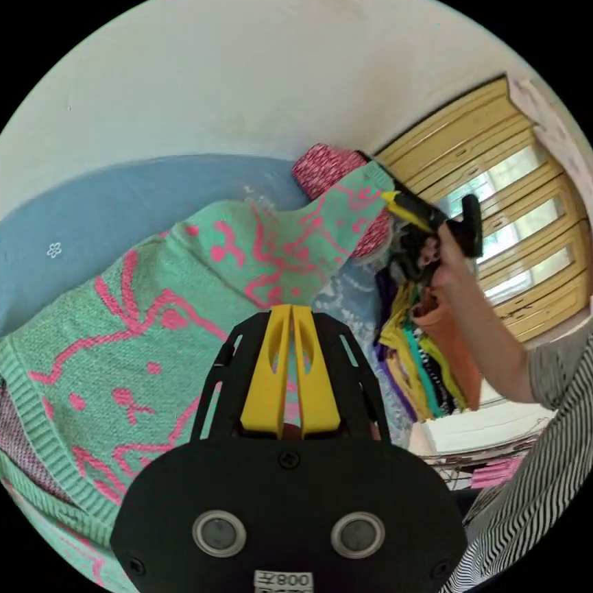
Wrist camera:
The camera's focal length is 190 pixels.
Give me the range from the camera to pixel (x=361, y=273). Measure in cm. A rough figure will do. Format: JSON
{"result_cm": 55}
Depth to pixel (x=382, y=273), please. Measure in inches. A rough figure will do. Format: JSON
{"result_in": 25}
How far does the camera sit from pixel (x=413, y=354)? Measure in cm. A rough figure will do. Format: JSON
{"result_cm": 40}
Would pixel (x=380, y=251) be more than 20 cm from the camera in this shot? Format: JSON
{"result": true}
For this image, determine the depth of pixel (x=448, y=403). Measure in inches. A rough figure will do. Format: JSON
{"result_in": 15}
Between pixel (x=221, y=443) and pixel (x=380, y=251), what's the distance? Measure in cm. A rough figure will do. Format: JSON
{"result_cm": 53}
